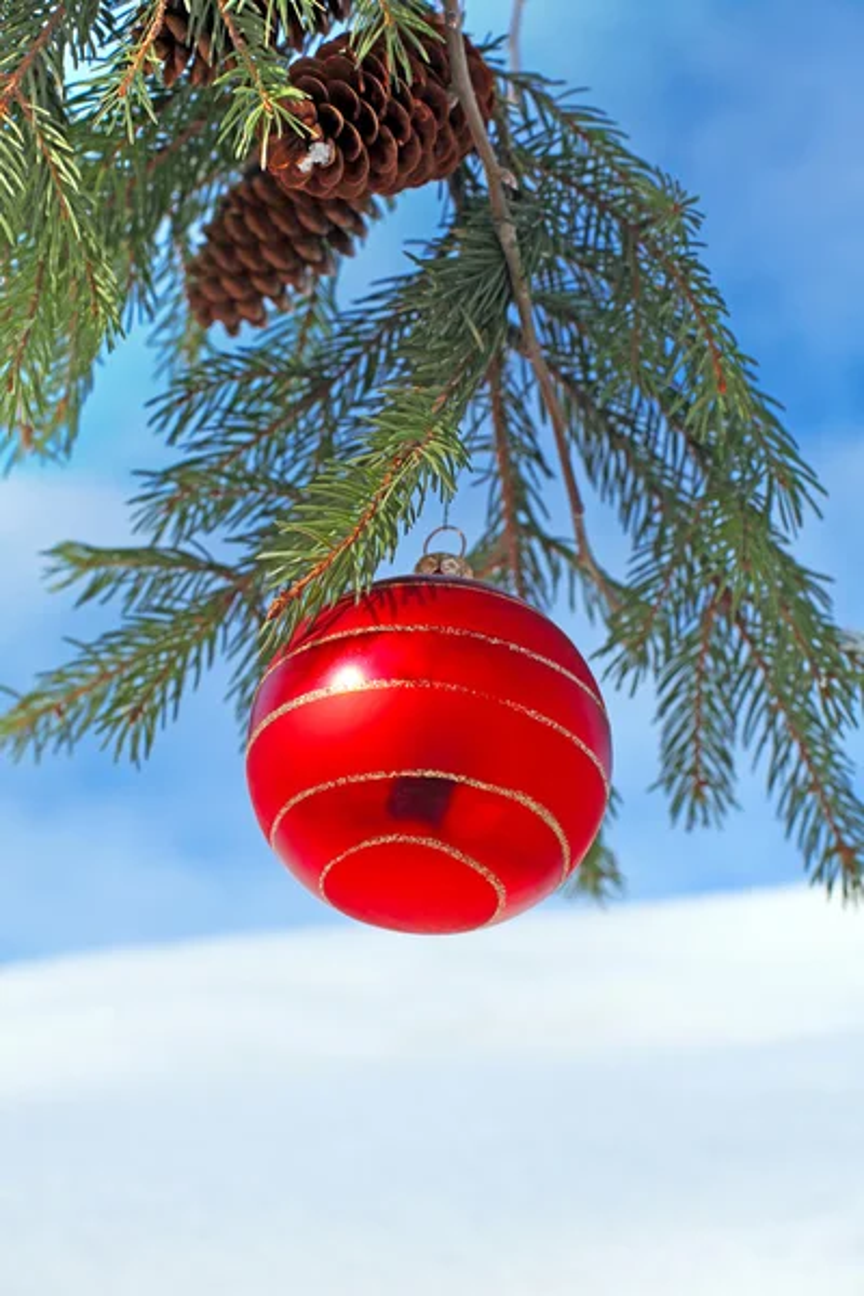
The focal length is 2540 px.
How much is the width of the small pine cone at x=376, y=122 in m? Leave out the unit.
0.033

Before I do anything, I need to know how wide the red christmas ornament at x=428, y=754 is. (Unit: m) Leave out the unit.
0.067

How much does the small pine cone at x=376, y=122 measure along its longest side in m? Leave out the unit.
0.048

